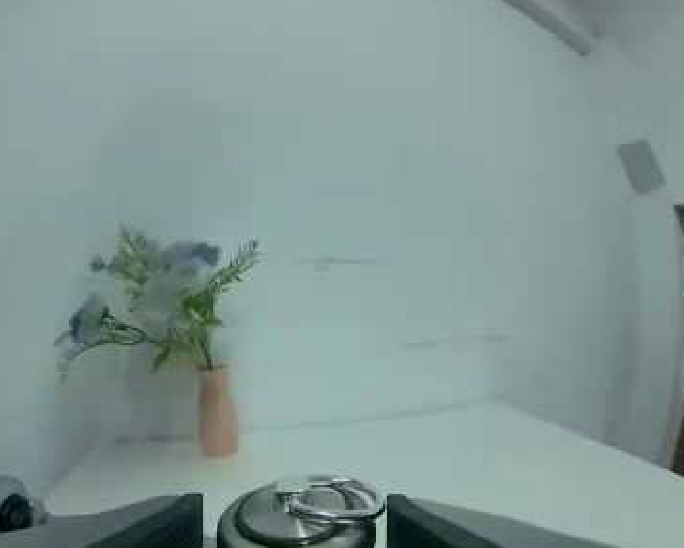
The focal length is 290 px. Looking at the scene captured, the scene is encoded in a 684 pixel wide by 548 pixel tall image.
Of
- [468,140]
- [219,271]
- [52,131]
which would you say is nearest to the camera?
[219,271]

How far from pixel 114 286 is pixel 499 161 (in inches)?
33.14

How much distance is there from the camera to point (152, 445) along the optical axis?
1.092 feet

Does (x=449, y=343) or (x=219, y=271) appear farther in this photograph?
(x=449, y=343)

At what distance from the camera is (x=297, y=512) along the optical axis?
0.06m

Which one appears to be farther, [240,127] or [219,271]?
[240,127]

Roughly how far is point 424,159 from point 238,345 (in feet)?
1.67

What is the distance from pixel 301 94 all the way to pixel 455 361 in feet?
1.93

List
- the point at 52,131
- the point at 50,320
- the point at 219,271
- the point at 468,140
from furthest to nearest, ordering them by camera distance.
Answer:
the point at 468,140
the point at 52,131
the point at 50,320
the point at 219,271

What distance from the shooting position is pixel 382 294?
1.730 ft

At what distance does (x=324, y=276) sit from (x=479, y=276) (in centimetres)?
34.3

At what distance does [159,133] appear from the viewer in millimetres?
438

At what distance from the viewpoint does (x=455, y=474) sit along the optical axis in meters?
0.31

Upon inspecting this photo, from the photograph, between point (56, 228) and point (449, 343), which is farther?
point (449, 343)

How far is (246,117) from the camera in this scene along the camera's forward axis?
494 mm

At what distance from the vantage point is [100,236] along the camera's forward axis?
1.243 feet

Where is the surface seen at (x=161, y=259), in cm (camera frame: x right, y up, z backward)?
(-21.0, 2.7, -31.1)

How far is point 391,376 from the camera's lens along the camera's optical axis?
51.2 centimetres

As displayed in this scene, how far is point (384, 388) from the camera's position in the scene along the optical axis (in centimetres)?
50.3

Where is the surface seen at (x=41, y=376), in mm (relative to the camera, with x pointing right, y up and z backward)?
(-491, -135, -302)

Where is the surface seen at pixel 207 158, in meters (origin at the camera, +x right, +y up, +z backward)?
(-0.212, 0.203, -0.459)

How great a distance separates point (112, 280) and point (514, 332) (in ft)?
2.67

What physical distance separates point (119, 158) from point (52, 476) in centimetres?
57.8
